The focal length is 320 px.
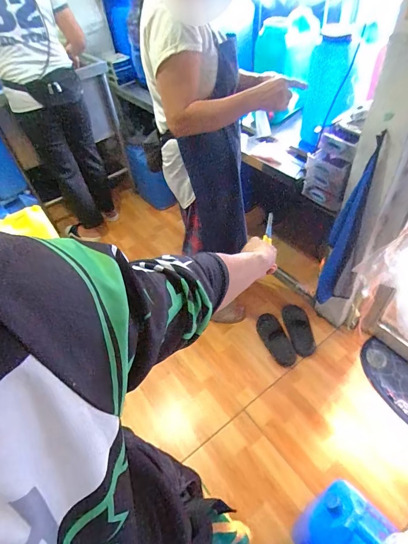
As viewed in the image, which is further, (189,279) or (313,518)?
(313,518)

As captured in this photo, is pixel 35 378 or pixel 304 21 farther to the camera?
pixel 304 21

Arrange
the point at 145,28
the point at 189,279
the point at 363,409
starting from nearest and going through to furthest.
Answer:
the point at 189,279 < the point at 145,28 < the point at 363,409

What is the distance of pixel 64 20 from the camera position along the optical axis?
1.39 metres

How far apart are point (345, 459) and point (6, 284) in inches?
53.21

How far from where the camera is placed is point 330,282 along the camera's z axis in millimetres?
1209

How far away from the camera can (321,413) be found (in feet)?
4.15

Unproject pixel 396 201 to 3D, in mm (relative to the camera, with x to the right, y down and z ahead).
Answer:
(587, -216, 967)

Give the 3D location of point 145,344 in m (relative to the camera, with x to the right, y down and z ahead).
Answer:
(-0.043, 0.052, 0.229)

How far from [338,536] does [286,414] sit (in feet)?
1.75

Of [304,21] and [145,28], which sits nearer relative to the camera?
[145,28]

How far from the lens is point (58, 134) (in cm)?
159.0

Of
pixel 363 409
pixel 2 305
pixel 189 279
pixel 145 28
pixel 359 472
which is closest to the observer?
pixel 2 305

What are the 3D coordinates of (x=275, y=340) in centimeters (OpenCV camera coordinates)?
(32.3, 30.9, 143.8)

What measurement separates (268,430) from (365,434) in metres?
0.36

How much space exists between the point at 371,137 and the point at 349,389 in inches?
38.27

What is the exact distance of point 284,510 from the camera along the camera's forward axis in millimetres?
1066

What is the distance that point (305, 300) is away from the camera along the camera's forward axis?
159.8 cm

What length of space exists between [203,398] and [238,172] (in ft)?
3.00

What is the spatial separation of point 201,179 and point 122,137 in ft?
4.11

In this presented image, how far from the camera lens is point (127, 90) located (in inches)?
74.47

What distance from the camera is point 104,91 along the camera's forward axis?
180.0 cm

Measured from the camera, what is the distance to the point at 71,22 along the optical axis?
139.9 centimetres
